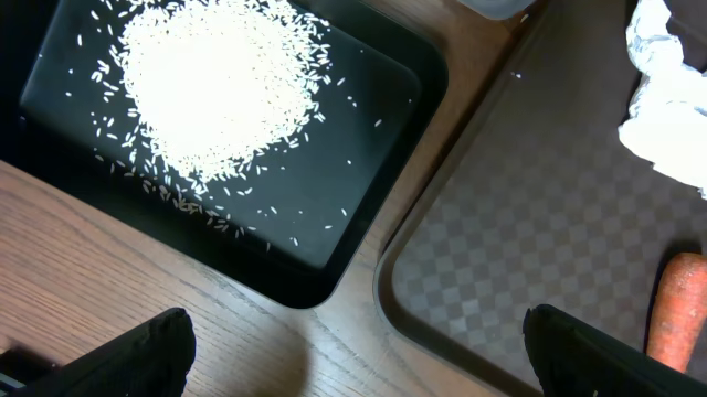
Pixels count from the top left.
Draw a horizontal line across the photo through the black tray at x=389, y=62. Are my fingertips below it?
Yes
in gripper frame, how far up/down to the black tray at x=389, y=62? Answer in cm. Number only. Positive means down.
-5
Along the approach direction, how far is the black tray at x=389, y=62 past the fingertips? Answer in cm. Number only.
19
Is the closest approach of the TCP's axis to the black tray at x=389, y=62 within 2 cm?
No
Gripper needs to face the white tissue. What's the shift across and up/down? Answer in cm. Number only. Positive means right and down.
(21, -1)
